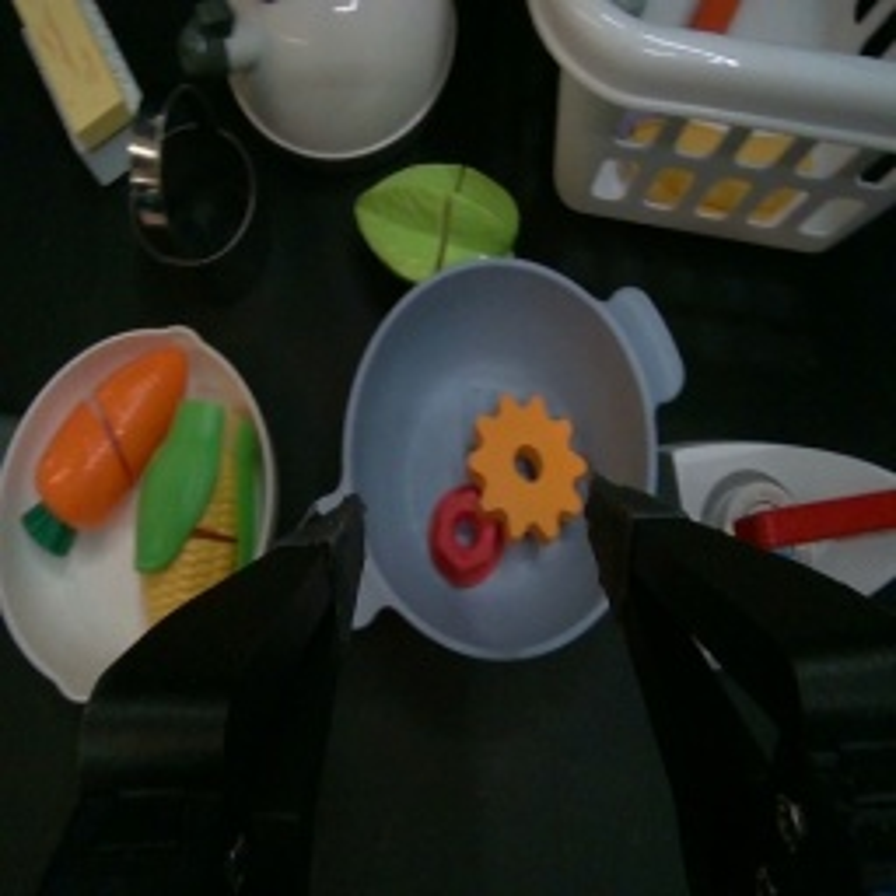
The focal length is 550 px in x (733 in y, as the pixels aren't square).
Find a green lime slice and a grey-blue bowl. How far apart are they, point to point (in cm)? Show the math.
Green lime slice: at (439, 218), depth ≈ 23.4 cm
Grey-blue bowl: at (579, 351), depth ≈ 21.9 cm
Difference across the image ≈ 7.2 cm
Depth difference = 23.4 - 21.9 = 1.5 cm
Distance = sqrt(difference across the image^2 + depth difference^2) = sqrt(7.2^2 + 1.5^2) = 7.4 cm
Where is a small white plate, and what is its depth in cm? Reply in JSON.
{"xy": [64, 579], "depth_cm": 24.4}
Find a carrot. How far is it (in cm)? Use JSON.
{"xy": [113, 428], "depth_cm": 23.9}
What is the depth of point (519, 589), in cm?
23.5
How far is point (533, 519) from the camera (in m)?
0.22
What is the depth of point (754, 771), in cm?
10.0
